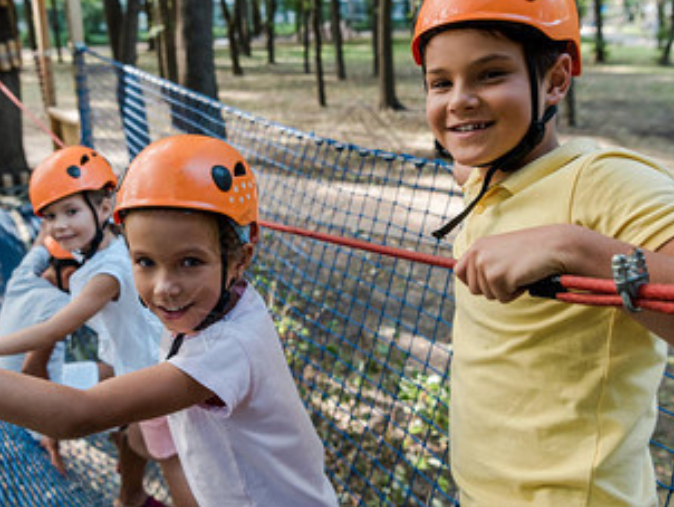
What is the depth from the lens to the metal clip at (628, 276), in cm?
87.5
